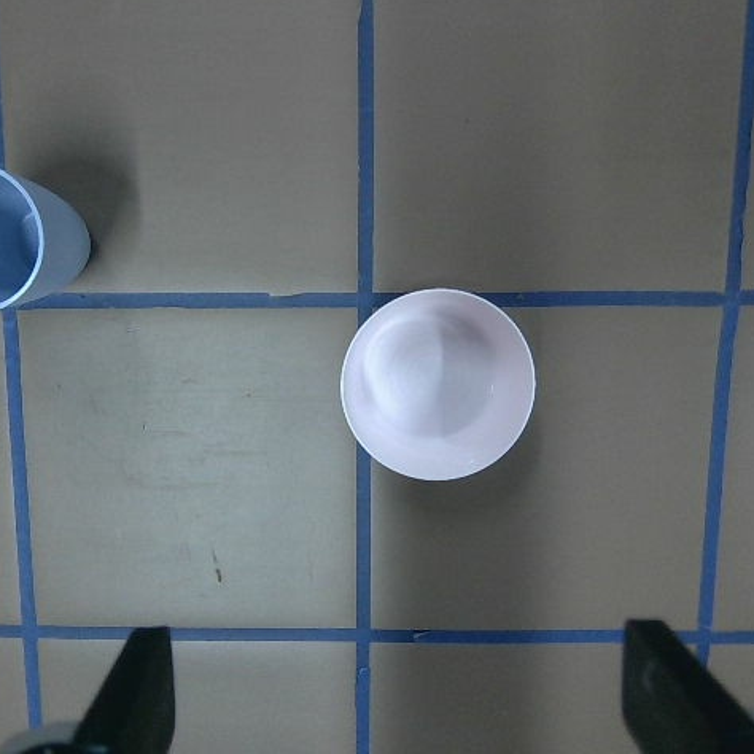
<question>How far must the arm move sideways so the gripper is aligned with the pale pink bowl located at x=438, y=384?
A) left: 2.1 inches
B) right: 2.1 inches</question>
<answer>B)</answer>
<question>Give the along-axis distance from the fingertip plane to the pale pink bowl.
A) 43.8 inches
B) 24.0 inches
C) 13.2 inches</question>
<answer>C)</answer>
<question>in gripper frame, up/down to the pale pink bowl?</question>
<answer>Up: 0.5 inches.</answer>
